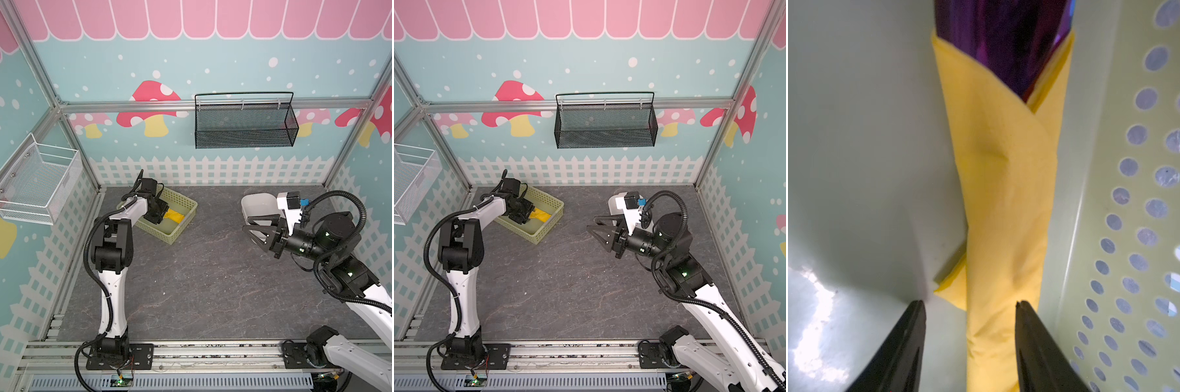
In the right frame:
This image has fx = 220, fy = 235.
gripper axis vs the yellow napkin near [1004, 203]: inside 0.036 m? no
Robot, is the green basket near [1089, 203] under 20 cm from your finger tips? yes
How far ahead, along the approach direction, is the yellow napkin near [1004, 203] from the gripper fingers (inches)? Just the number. 0.3
